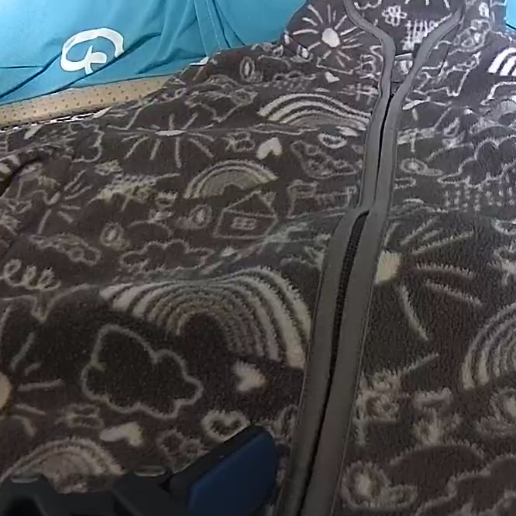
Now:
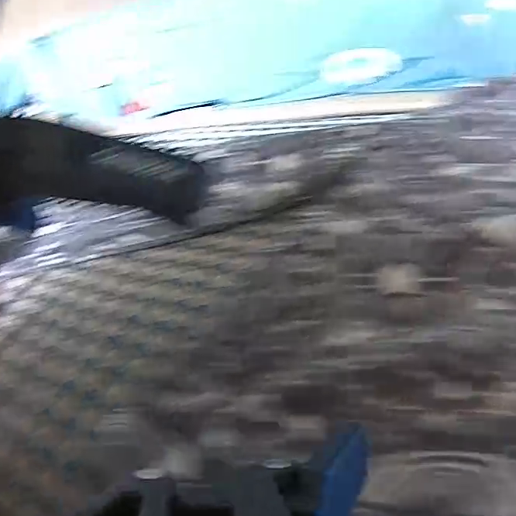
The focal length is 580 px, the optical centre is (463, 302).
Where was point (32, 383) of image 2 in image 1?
out of view
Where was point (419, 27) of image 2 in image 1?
out of view
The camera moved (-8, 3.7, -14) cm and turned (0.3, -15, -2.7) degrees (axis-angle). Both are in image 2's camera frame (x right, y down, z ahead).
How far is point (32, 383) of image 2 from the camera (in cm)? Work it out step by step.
Match in image 1: out of view, so can't triangulate
Depth ≈ 26.9 cm
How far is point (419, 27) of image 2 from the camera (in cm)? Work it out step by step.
Match in image 1: out of view, so can't triangulate
Depth ≈ 55.6 cm
